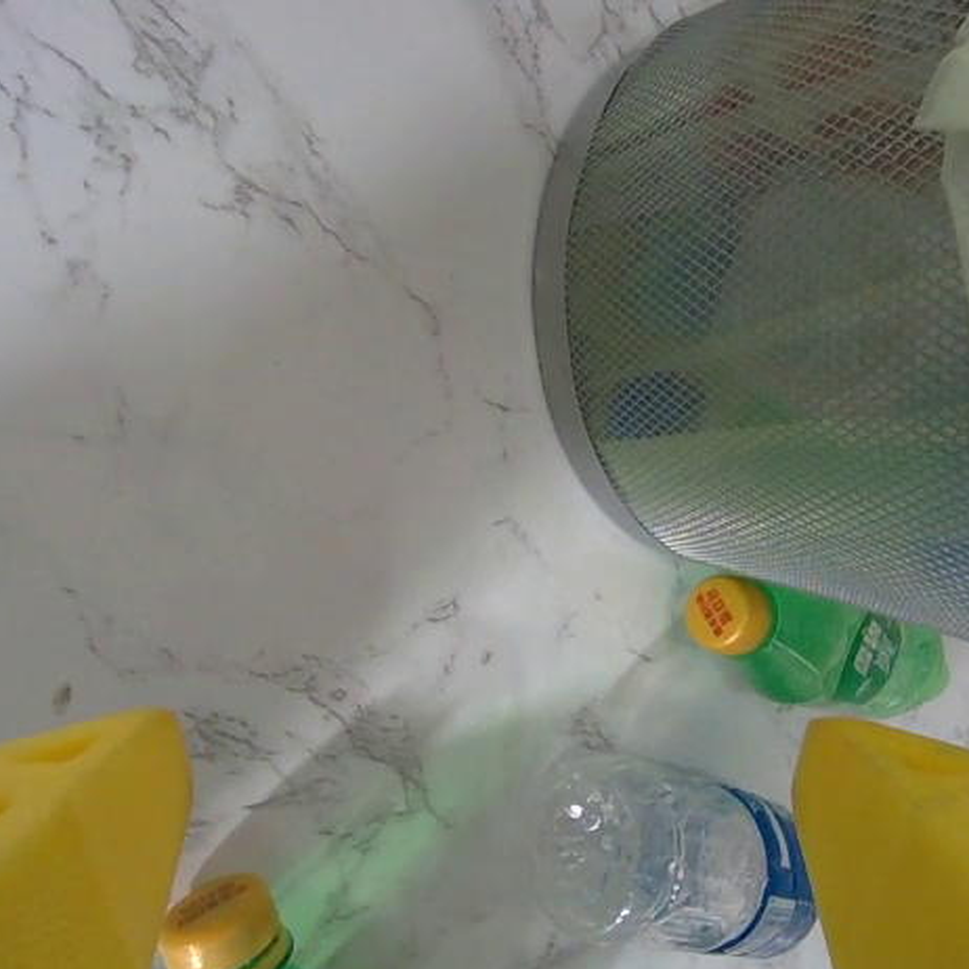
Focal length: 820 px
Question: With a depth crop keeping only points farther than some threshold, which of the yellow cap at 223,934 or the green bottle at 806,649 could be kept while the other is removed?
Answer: the green bottle

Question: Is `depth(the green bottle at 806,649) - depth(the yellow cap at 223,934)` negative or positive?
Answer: positive

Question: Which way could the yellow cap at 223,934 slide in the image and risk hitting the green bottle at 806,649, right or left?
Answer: right

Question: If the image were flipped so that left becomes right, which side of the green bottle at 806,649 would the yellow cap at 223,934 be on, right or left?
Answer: right

